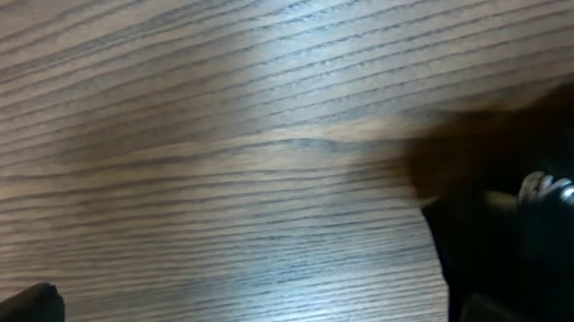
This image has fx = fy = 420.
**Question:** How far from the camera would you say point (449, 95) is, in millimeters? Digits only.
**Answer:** 211

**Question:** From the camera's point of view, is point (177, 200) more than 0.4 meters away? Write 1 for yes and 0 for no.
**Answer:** 0

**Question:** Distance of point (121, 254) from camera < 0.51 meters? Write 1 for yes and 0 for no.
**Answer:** 1

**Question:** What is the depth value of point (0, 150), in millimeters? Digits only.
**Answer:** 193

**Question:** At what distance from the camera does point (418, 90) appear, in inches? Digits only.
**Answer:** 8.2

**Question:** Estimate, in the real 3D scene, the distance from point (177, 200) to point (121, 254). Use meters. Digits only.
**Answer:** 0.041

